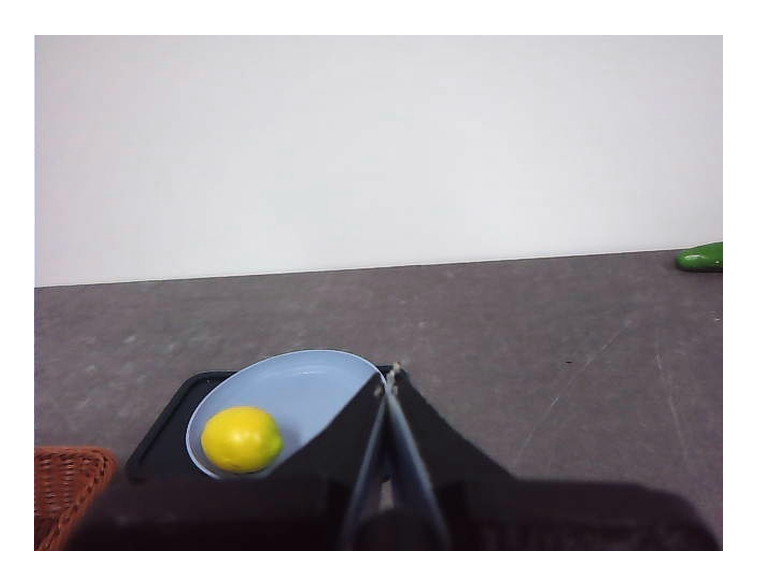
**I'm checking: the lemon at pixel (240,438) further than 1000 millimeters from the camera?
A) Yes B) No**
B

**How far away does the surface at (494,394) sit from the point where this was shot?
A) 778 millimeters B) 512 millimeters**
B

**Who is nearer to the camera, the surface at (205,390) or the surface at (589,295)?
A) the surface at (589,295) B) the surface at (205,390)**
B

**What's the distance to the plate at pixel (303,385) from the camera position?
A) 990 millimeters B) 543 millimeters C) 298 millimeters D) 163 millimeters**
B

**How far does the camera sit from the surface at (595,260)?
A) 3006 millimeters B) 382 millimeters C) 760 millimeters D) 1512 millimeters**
C

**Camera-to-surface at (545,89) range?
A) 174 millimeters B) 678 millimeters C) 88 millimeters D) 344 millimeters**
B

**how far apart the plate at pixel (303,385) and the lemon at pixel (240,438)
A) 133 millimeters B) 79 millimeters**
A

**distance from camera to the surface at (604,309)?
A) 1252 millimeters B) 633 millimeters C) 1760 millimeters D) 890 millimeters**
B

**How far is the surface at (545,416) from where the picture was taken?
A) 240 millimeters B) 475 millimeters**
B

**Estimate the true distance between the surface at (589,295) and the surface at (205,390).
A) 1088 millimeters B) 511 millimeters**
B

